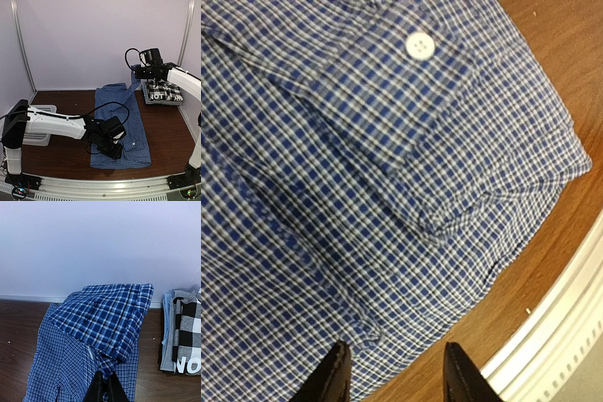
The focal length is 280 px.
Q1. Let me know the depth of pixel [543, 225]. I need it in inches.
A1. 7.0 inches.

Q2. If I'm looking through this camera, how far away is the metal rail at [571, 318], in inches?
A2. 7.9 inches.

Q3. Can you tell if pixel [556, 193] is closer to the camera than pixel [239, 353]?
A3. No.

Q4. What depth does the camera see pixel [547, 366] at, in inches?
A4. 7.7 inches.

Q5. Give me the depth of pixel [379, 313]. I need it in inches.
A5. 5.3 inches.

